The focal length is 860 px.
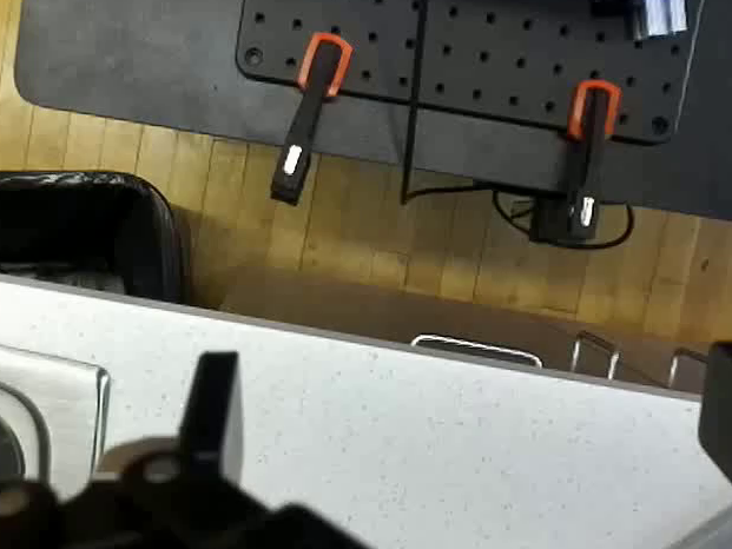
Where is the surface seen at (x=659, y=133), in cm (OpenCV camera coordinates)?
(19.9, -9.6, 60.7)

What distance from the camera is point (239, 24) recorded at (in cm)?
57.6

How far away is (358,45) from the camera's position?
58.1 centimetres

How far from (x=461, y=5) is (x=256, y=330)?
0.25m

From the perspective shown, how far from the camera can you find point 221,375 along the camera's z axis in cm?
14.4

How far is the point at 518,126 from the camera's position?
606 millimetres

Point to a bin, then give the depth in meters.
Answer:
[21,223], 0.912 meters

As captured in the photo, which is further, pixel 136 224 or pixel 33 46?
pixel 136 224

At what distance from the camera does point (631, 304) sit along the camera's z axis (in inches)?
58.69

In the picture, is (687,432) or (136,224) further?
(136,224)

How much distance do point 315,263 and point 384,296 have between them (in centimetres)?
14.8

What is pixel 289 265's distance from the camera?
1415mm

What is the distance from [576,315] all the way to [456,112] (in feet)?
3.10

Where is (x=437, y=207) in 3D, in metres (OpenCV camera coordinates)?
(0.116, -0.109, 1.434)

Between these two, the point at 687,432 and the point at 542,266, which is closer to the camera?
the point at 687,432

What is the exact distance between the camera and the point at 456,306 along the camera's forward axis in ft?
4.37

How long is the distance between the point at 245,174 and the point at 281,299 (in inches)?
10.68

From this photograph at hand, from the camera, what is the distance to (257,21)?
57.8 cm
